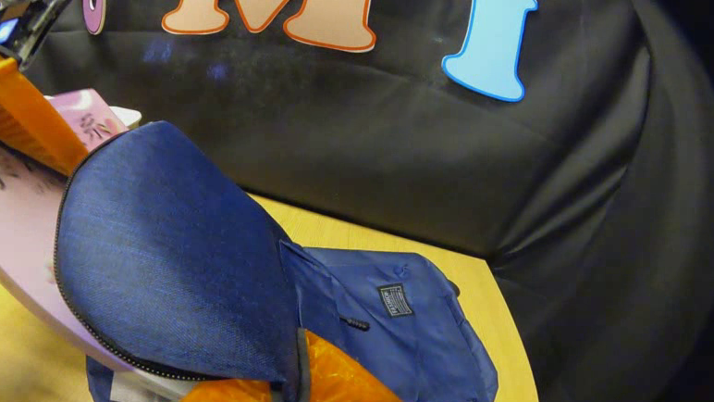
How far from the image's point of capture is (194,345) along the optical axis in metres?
0.080

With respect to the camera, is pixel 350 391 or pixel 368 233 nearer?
pixel 350 391

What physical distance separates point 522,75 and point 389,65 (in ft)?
0.797

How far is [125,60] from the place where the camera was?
1.260 ft

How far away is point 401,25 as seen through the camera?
0.390 m

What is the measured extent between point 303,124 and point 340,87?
9.4 centimetres

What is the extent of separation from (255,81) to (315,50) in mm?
116

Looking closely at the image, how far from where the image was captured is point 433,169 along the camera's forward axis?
0.503 meters

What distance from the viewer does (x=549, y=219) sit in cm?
55.1

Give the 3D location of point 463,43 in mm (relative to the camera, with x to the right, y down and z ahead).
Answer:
(190, -286, 402)

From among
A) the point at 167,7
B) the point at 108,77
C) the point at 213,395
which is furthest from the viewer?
the point at 108,77

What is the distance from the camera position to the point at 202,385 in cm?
7.4

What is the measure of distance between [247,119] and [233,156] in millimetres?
82

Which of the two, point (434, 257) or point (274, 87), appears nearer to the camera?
point (274, 87)

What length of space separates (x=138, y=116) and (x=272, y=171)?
263 millimetres

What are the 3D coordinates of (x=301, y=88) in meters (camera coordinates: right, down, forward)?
(-0.082, -0.207, 0.443)

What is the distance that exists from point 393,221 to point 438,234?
0.099m

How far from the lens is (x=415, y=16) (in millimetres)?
381

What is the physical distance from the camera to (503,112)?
0.454m

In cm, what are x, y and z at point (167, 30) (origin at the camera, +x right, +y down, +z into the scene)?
(-30.6, -34.9, 35.6)

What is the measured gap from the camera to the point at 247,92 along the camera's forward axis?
442mm

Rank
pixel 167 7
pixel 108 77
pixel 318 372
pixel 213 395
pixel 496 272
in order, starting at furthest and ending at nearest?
pixel 496 272 → pixel 108 77 → pixel 167 7 → pixel 318 372 → pixel 213 395

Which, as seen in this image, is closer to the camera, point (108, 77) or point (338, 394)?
point (338, 394)
